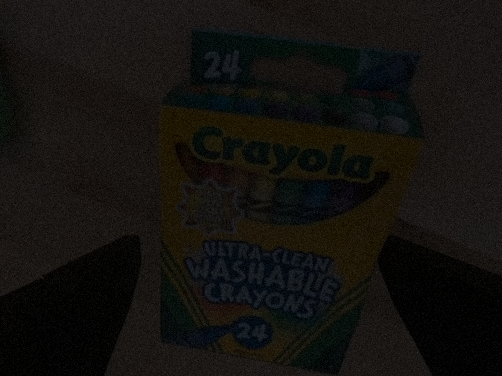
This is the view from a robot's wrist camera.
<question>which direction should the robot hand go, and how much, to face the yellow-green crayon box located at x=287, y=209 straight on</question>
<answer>3 millimeters to the right and 17 millimeters up</answer>
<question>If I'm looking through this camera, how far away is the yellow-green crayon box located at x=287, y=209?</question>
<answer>Approx. 94 millimeters</answer>
